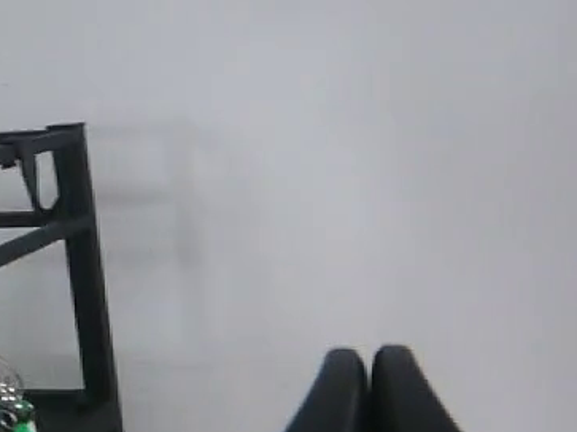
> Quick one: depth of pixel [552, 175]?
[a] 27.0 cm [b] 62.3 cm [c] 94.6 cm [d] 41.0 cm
b
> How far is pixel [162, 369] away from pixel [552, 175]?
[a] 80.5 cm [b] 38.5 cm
b
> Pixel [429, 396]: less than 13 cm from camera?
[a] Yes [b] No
a
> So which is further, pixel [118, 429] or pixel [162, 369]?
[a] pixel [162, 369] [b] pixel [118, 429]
a
